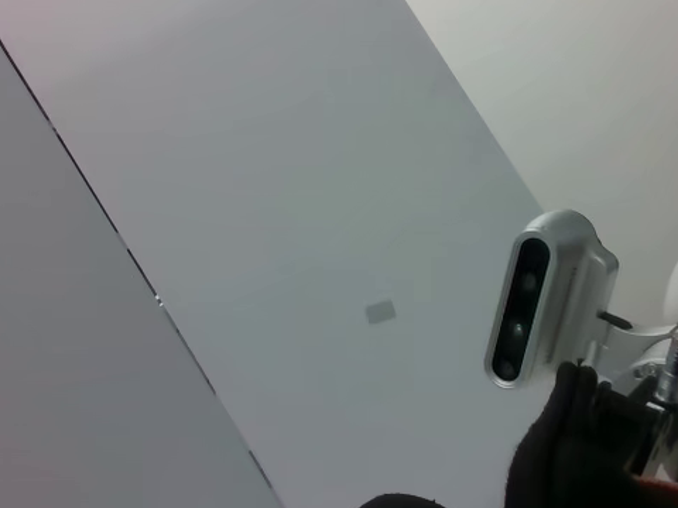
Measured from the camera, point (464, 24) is 152 centimeters away.
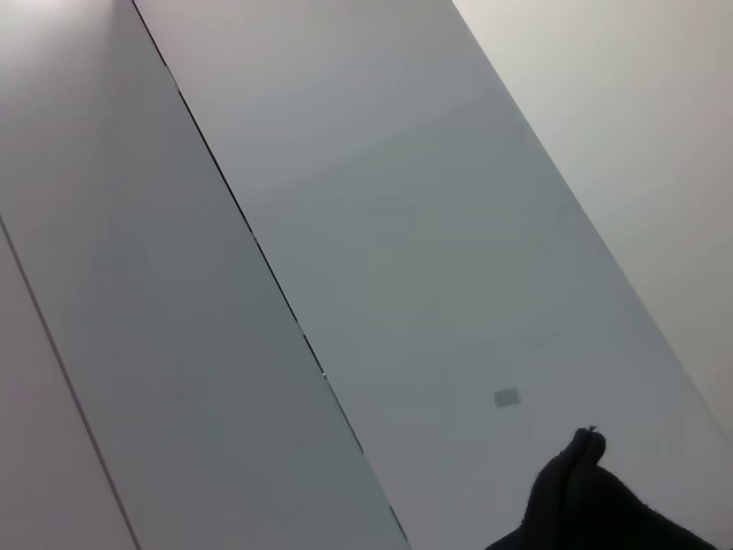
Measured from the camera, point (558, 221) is 90 centimeters away.
